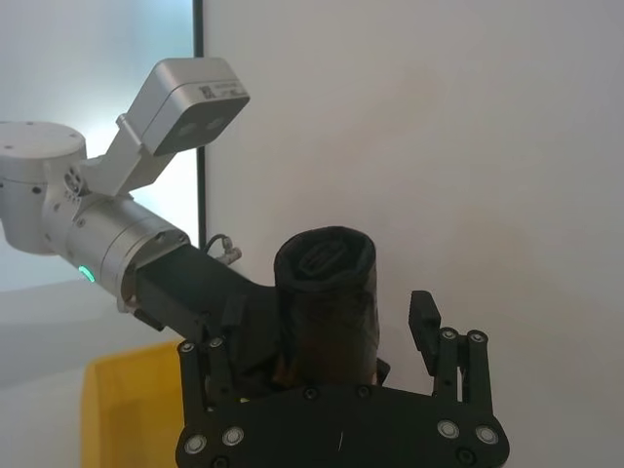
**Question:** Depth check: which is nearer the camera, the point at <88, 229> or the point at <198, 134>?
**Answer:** the point at <198, 134>

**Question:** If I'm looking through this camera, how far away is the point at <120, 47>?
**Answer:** 71.3 cm

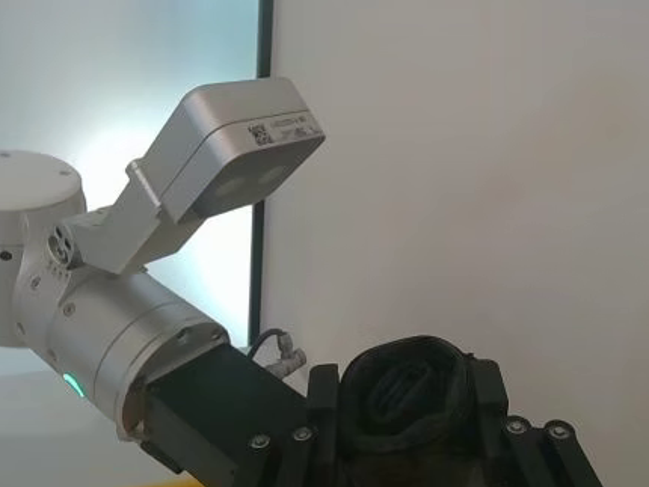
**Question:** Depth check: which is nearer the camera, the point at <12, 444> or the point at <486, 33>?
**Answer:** the point at <486, 33>

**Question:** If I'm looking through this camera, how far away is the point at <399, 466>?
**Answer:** 14.9 cm

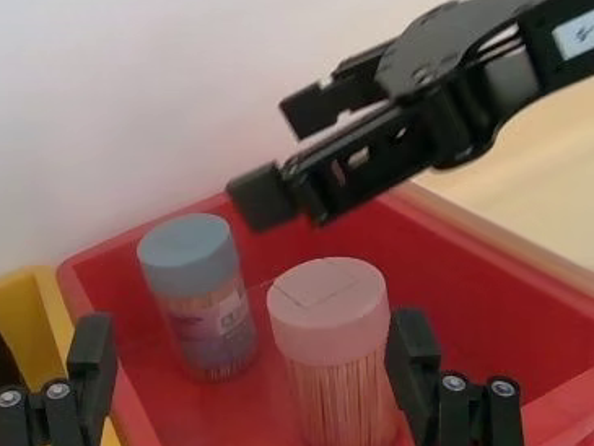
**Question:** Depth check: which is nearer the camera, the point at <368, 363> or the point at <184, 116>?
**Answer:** the point at <368, 363>

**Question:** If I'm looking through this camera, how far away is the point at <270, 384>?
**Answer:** 34.9 cm

